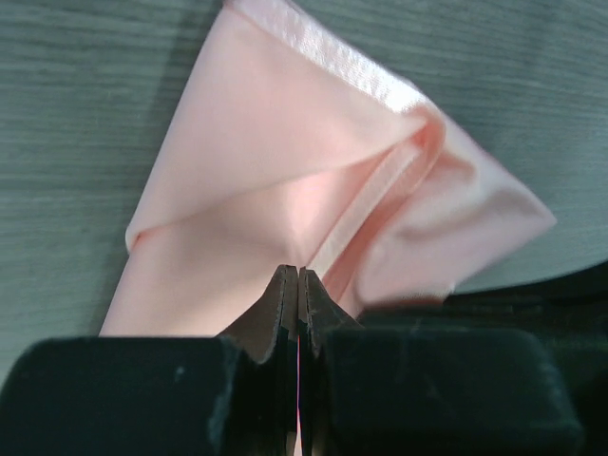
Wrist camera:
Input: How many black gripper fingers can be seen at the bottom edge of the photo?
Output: There are two black gripper fingers.
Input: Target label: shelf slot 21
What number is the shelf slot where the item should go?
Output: The item should go in shelf slot 21.
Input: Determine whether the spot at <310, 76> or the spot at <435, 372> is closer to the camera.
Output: spot at <435, 372>
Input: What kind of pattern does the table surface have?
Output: It has a streaky wood-grain pattern.
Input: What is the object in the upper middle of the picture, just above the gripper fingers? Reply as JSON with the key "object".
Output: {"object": "pink cloth"}
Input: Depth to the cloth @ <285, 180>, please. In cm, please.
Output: 14.0
